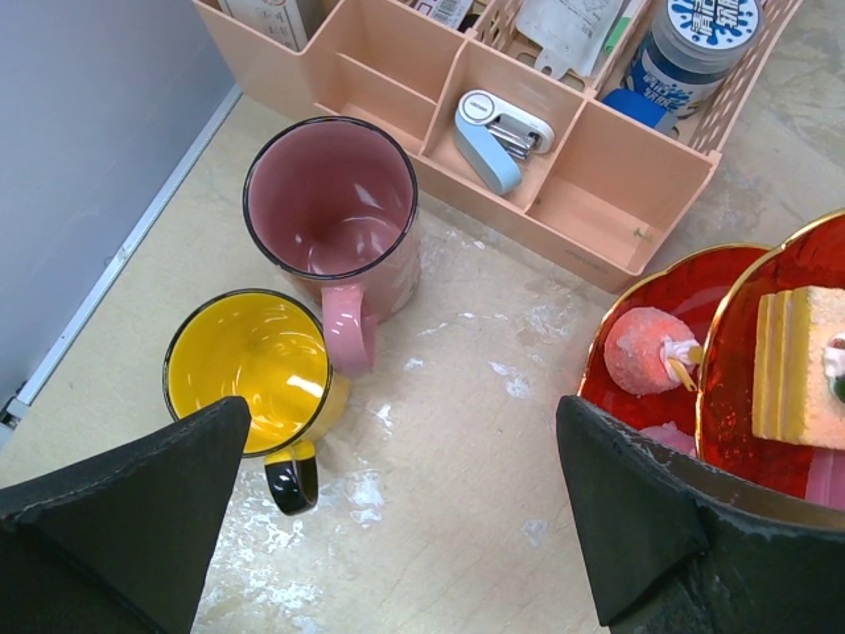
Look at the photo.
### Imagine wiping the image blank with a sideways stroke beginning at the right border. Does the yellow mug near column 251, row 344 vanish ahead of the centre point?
No

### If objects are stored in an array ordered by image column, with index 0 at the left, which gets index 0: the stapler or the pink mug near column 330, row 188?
The pink mug

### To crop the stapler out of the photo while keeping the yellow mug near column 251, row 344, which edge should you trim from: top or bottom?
Top

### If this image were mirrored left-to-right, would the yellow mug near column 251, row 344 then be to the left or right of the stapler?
Right

